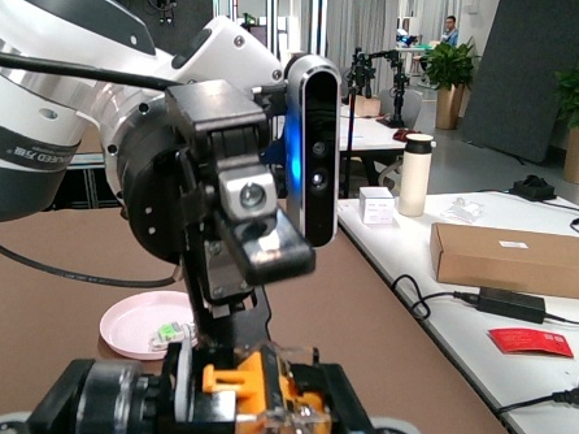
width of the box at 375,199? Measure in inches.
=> Close to 3.4 inches.
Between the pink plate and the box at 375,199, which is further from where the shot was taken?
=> That would be the box.
